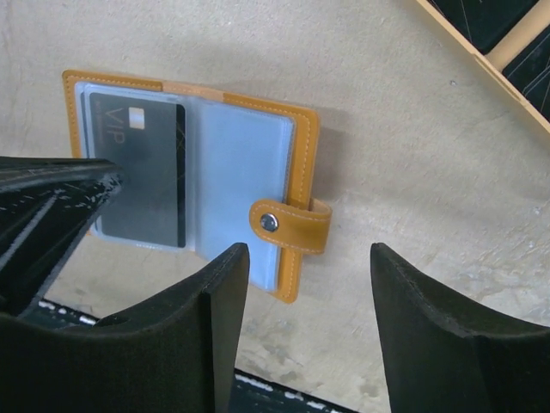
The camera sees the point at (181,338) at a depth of 0.076 meters.
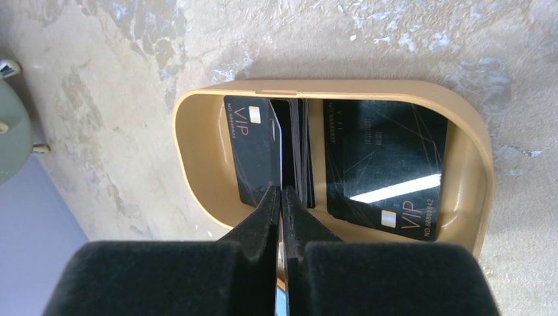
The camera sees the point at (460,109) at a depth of 0.111 meters.
